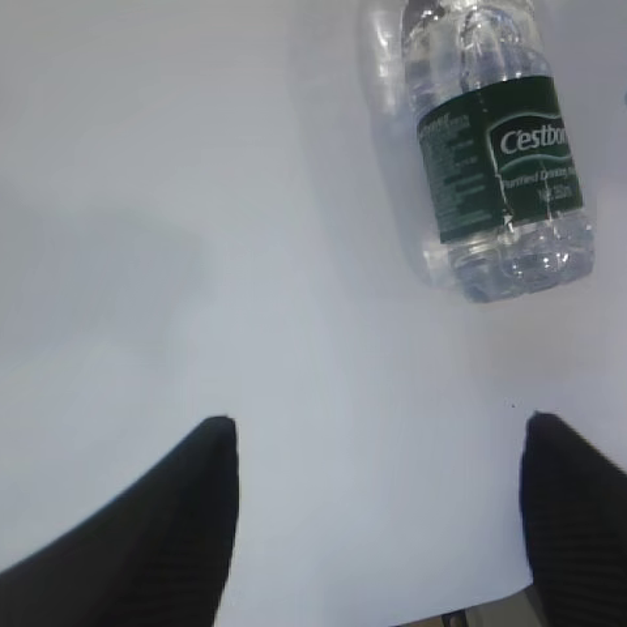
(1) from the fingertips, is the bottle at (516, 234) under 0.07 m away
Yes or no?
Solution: no
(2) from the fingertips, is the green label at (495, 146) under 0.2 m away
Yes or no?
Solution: yes
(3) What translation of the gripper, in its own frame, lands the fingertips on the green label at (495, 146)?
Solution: right by 0.046 m, then up by 0.036 m, then forward by 0.150 m
